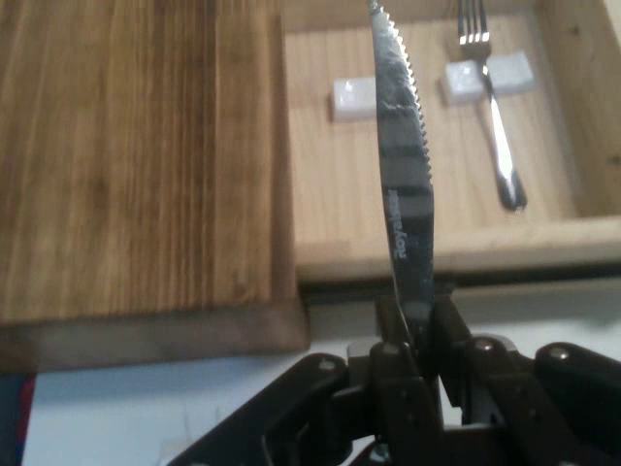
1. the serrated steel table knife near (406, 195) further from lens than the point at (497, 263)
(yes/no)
no
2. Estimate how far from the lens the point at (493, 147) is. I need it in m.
0.508
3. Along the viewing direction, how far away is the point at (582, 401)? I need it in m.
0.129
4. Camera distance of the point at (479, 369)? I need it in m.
0.126
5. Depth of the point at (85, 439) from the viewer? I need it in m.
0.457
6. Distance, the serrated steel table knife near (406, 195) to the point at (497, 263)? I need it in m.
0.264
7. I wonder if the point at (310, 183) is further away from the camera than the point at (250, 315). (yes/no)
yes
